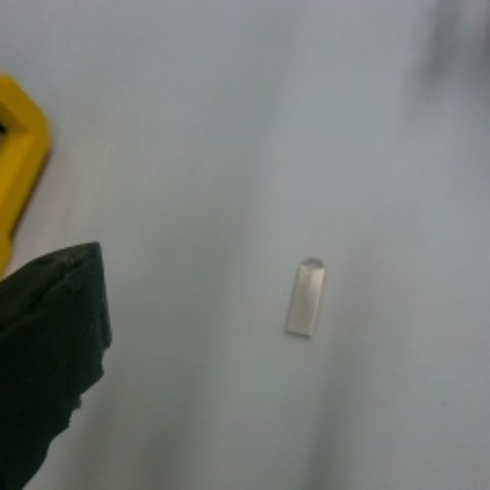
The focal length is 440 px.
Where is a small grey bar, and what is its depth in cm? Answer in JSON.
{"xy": [311, 270], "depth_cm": 22.1}
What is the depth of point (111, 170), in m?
0.255
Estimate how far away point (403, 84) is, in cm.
26.0
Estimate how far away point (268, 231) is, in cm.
23.1
